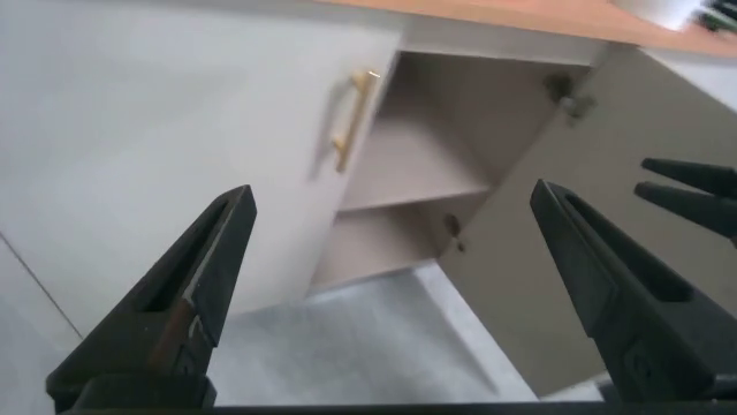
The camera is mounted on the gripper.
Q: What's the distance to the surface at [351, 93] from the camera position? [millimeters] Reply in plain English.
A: 422 mm.
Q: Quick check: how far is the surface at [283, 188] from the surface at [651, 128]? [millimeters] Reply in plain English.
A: roughly 520 mm
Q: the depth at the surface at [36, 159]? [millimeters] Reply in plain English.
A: About 324 mm.
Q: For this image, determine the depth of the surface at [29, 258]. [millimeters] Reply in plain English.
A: It's about 426 mm away.
